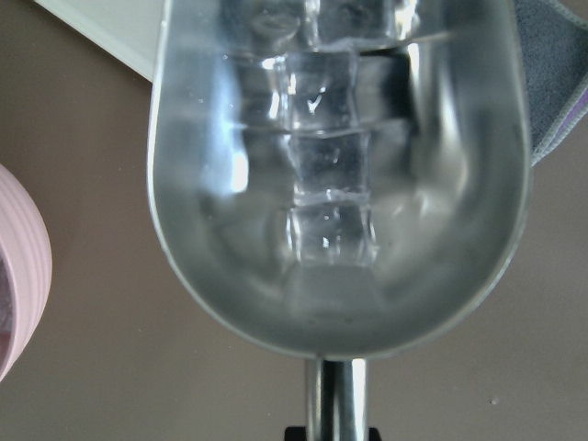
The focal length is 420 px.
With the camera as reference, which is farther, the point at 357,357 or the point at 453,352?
the point at 453,352

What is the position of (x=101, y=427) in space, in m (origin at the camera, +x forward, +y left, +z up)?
(0.370, 0.169, -0.182)

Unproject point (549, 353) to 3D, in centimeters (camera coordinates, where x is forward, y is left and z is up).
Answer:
(33.4, -20.1, -10.6)

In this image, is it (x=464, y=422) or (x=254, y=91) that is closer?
(x=254, y=91)

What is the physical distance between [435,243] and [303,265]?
0.168ft

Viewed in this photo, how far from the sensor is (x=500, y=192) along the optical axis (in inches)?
7.37

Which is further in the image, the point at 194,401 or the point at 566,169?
the point at 194,401

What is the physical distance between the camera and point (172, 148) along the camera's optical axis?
0.499ft

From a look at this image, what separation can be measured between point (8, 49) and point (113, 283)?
183 millimetres

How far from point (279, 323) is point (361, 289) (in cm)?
3.0

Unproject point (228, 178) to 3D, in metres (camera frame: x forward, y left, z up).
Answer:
(0.155, 0.024, 0.015)

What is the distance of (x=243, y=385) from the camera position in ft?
1.16

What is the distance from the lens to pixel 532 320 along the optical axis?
328 mm

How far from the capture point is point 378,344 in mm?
123

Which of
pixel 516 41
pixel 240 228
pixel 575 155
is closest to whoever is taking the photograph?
pixel 240 228

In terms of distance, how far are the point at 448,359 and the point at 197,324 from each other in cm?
20.3

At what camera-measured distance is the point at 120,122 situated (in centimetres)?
30.4

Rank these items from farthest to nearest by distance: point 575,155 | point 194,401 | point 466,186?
1. point 194,401
2. point 575,155
3. point 466,186

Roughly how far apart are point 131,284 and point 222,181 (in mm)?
217

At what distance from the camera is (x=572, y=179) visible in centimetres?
30.1

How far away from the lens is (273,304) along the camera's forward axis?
0.435 ft

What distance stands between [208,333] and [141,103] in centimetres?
18.4

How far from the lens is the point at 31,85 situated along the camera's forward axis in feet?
0.98
